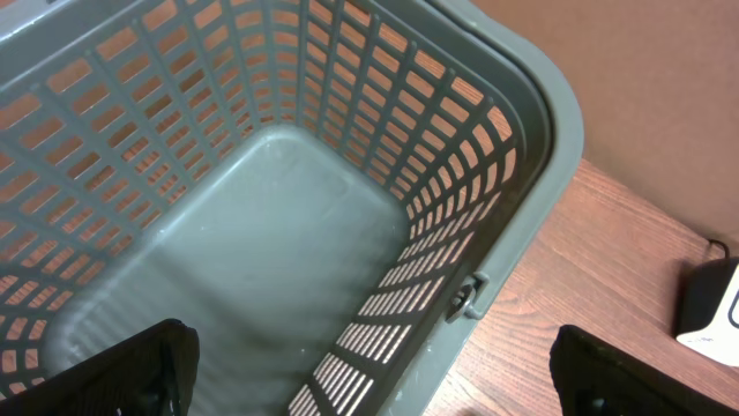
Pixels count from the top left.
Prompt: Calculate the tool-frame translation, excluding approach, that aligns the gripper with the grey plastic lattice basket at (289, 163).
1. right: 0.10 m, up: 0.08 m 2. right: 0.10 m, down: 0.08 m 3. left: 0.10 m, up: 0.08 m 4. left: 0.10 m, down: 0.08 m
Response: 4

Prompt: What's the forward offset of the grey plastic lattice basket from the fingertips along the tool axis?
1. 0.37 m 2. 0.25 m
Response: 1

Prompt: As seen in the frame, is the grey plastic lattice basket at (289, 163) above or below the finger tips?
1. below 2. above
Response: 2

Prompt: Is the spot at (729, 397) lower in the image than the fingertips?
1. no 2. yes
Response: 2

